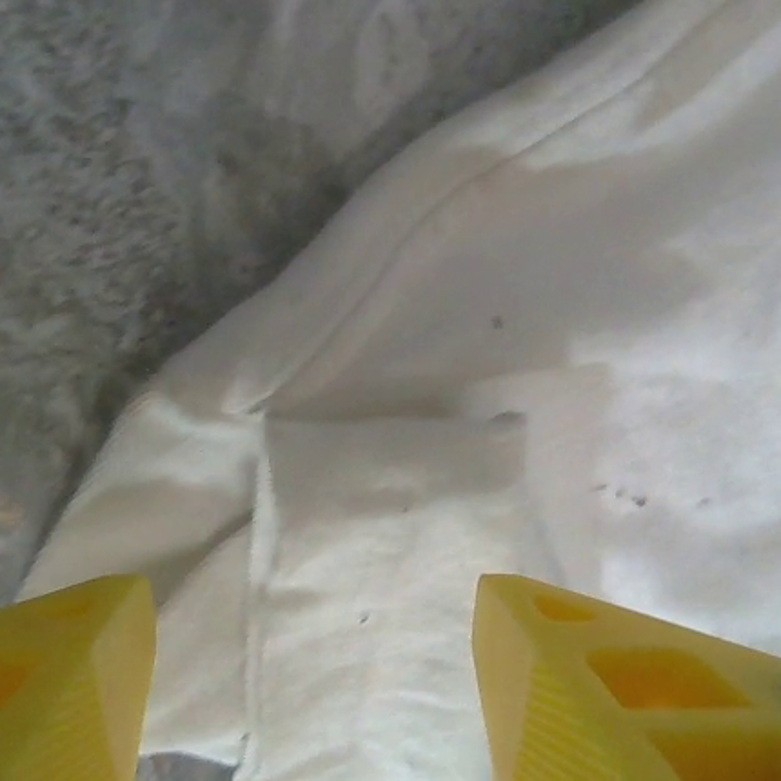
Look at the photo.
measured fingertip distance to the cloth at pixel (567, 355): 6cm
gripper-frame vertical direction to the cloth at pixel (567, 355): up
